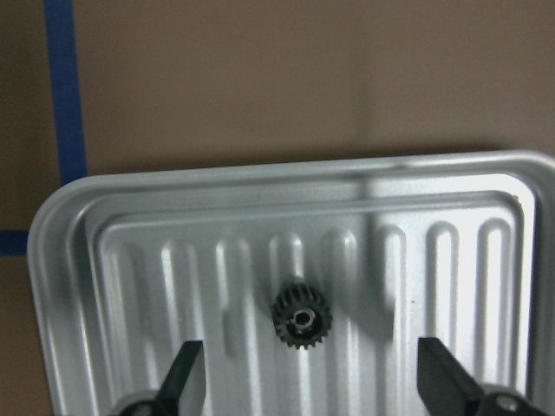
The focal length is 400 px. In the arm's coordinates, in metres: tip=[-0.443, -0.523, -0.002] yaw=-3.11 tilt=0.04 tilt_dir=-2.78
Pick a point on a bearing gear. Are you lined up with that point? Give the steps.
Bearing gear: at (301, 319)
Where the gripper would land: (307, 347)
Offset right in the image ~ -0.003 m
Offset up in the image ~ 0.016 m
Image right, in the arm's axes = (cos(yaw), sin(yaw)) = (cos(-3.11), sin(-3.11)) = (-1.000, -0.032)
Image up, in the arm's axes = (-sin(yaw), cos(yaw)) = (0.032, -1.000)
Move = offset right * image right + offset up * image up = -0.003 * (-1.000, -0.032) + 0.016 * (0.032, -1.000) = (0.004, -0.016) m
Target = tip + move = (-0.443, -0.523) + (0.004, -0.016) = (-0.439, -0.539) m
Length of the move = sqrt(0.004**2 + (-0.016)**2) = 0.016 m
Lined up (within 0.02 m)? 0.016 < 0.02, so yes
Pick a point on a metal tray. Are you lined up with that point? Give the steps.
Metal tray: at (54, 260)
Where the gripper would land: (307, 347)
Offset right in the image ~ -0.096 m
Offset up in the image ~ 0.041 m
Image right, in the arm's axes = (cos(yaw), sin(yaw)) = (cos(-3.11), sin(-3.11)) = (-1.000, -0.032)
Image up, in the arm's axes = (-sin(yaw), cos(yaw)) = (0.032, -1.000)
Move = offset right * image right + offset up * image up = -0.096 * (-1.000, -0.032) + 0.041 * (0.032, -1.000) = (0.097, -0.038) m
Target = tip + move = (-0.443, -0.523) + (0.097, -0.038) = (-0.346, -0.561) m
Length of the move = sqrt(0.097**2 + (-0.038)**2) = 0.104 m
Lined up (within 0.02 m)? 0.104 >= 0.02, so no
